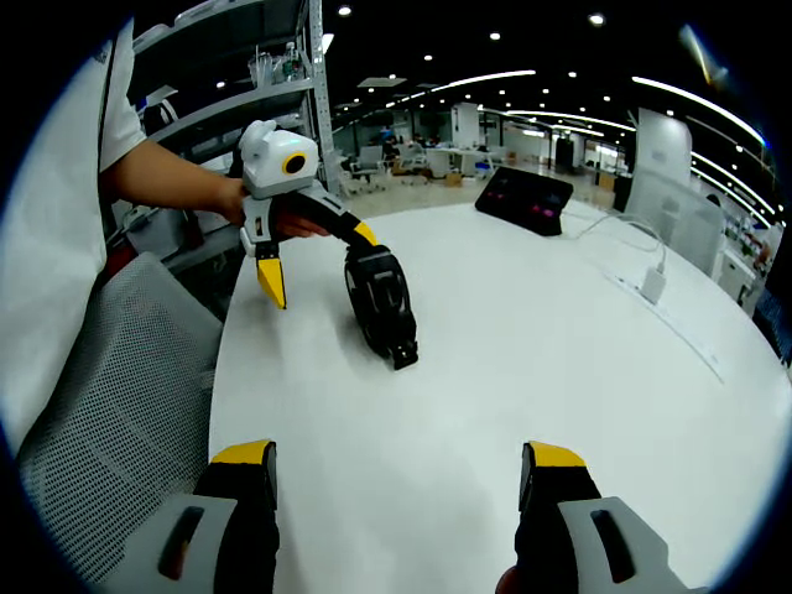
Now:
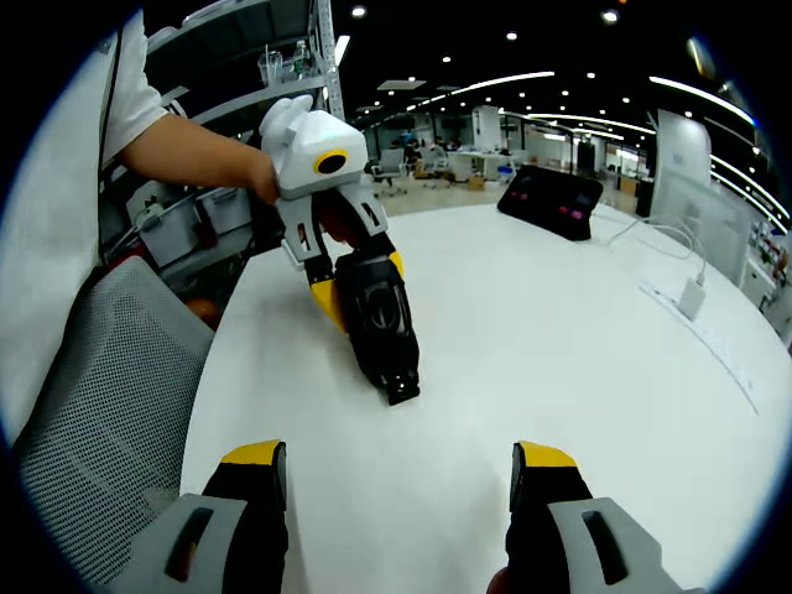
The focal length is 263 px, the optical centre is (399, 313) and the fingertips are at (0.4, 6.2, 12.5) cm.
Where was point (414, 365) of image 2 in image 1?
[413, 337]
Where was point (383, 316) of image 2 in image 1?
[390, 297]
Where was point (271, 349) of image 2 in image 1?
[281, 335]
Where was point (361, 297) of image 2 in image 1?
[373, 283]
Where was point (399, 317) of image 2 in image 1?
[401, 299]
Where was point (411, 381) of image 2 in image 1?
[411, 350]
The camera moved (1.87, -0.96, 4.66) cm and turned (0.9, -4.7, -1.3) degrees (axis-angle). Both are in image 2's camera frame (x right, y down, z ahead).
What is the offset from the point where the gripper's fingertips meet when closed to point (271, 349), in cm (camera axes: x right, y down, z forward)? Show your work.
Same point in image 1: (281, 335)
Lens distortion: too large to triangulate
Estimated depth ≈ 25.2 cm
Right of the camera ≈ -13.5 cm
Down from the camera ≈ 3.8 cm
From the fingertips = (right, down, depth) - fingertips = (-13.5, 3.8, 25.2) - (0.4, 6.2, 12.5) = (-13.9, -2.4, 12.7) cm
Is that point where the fingertips would close? no
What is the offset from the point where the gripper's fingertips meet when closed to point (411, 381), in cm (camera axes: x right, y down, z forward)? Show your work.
Same point in image 1: (411, 350)
Lens distortion: too large to triangulate
Estimated depth ≈ 18.6 cm
Right of the camera ≈ 0.8 cm
Down from the camera ≈ 5.0 cm
From the fingertips = (right, down, depth) - fingertips = (0.8, 5.0, 18.6) - (0.4, 6.2, 12.5) = (0.4, -1.2, 6.1) cm
Is that point where the fingertips would close? no
